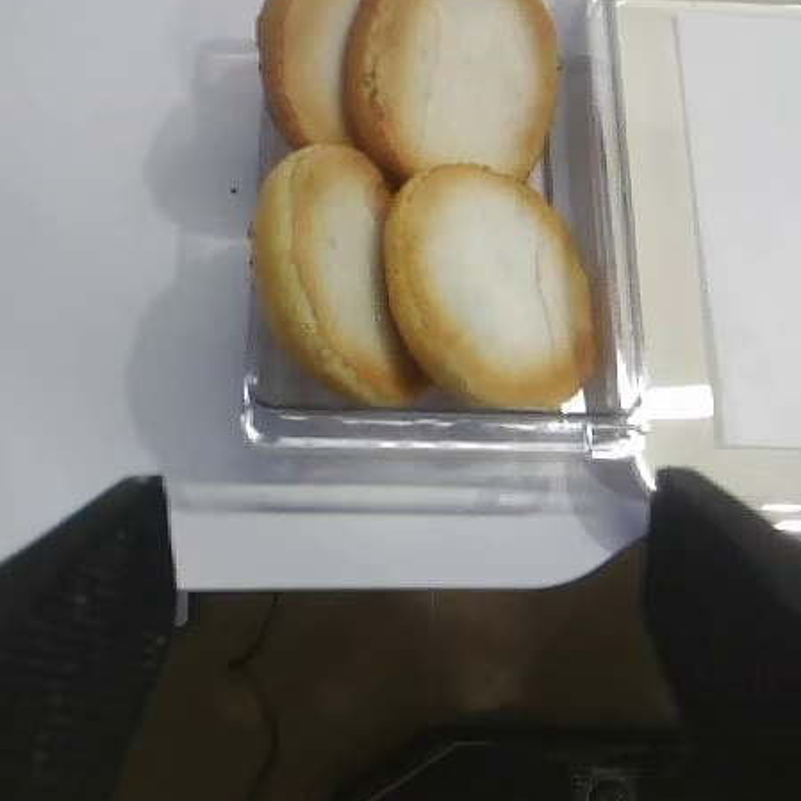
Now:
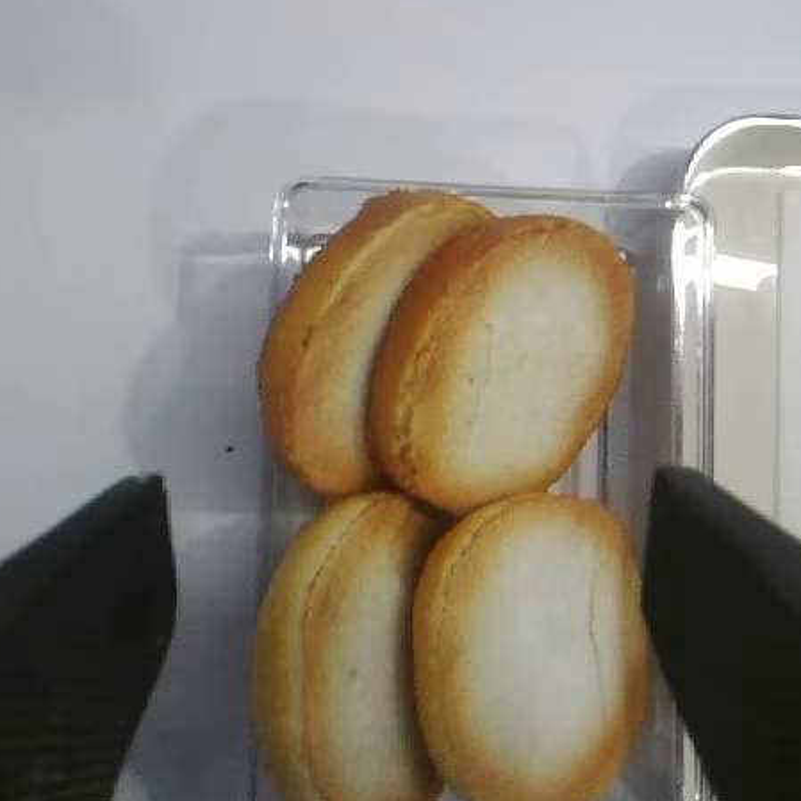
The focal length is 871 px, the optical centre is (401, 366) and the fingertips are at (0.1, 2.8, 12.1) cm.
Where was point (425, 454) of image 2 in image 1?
[389, 102]
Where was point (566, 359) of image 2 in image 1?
[503, 79]
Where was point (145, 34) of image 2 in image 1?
out of view
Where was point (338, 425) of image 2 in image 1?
[320, 85]
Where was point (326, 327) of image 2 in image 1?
out of view
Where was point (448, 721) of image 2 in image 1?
[413, 285]
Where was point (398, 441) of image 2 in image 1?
[367, 87]
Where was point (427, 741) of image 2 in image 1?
[396, 300]
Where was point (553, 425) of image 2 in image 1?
[497, 136]
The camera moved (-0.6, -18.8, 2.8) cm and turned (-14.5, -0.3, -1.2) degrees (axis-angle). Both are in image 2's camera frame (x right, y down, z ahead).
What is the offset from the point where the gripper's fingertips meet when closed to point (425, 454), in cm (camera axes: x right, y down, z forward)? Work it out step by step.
In image 1: (389, 102)
Lens distortion: small
With the camera's turn undone = (389, 102) rotated by (14.5, 0.3, 1.2) degrees = (401, -165)
Parallax in y = -165 - 454 = -619 px
Pixels from centre = -165 - 366 = -531 px
Depth = (focal length * move down - pixels from centre * move ahead) / parallax = (871 * (-18.8) - (-531) * 2.8) / (-619) = (-16374.8 - (-1486.8)) / (-619) = -14888 / (-619) = 24.1 cm
Right of the camera = (x - centre x) * depth / focal length = (425 - 401) * 24.1 / 871 = 0.7 cm
Down from the camera = (y - centre y) * depth / focal length = (454 - 366) * 24.1 / 871 = 2.4 cm
Offset = (right, down, depth) - fingertips = (0.7, 2.4, 24.1) - (0.1, 2.8, 12.1) = (0.6, -0.4, 12.0) cm
If I closed now, would that point be between the fingertips? no
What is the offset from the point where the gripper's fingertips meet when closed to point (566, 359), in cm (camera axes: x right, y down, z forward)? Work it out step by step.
In image 1: (503, 79)
Lens distortion: small
With the camera's turn undone = (503, 79) rotated by (14.5, 0.3, 1.2) degrees = (530, -192)
Parallax in y = -192 - 359 = -551 px
Pixels from centre = -192 - 366 = -558 px
Depth = (focal length * move down - pixels from centre * move ahead) / parallax = (871 * (-18.8) - (-558) * 2.8) / (-551) = (-16374.8 - (-1562.4)) / (-551) = -14812.4 / (-551) = 26.9 cm
Right of the camera = (x - centre x) * depth / focal length = (566 - 401) * 26.9 / 871 = 5.1 cm
Down from the camera = (y - centre y) * depth / focal length = (359 - 366) * 26.9 / 871 = -0.2 cm
Offset = (right, down, depth) - fingertips = (5.1, -0.2, 26.9) - (0.1, 2.8, 12.1) = (5.0, -3.0, 14.8) cm
If I closed now, would that point be between the fingertips? no
